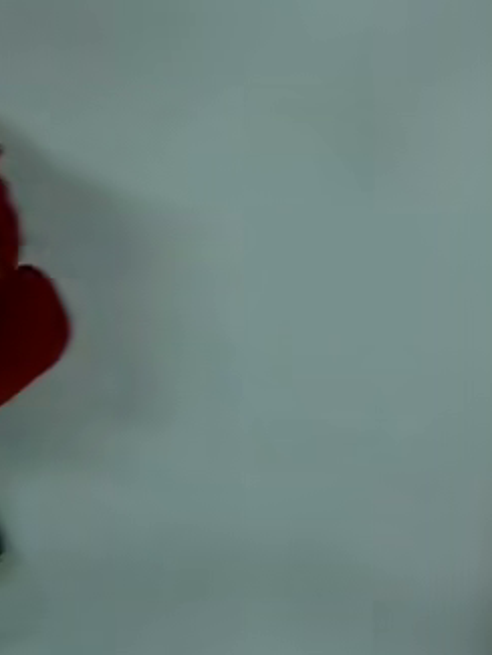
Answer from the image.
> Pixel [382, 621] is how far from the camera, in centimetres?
21.0cm
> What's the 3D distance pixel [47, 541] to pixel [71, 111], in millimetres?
112mm
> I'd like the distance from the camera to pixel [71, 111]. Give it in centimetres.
18.0cm
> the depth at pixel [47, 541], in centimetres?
21.7cm
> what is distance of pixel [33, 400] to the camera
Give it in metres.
0.204m
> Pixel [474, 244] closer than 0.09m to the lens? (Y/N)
N
